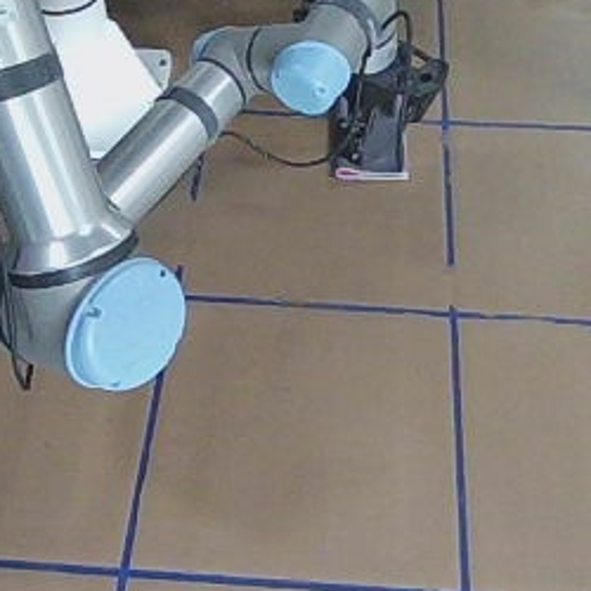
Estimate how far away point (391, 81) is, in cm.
107.0
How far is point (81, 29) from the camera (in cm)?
130.5
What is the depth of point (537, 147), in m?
1.424
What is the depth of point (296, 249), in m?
1.304
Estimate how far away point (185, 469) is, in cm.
109.9
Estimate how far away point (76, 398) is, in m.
1.157
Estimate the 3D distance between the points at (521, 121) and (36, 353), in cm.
99.3
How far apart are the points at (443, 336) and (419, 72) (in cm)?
36.4
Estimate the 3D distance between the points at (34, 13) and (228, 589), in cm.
65.6
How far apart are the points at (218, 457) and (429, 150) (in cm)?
64.1
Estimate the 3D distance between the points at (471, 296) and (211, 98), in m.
0.496
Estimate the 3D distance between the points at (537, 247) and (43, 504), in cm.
78.9
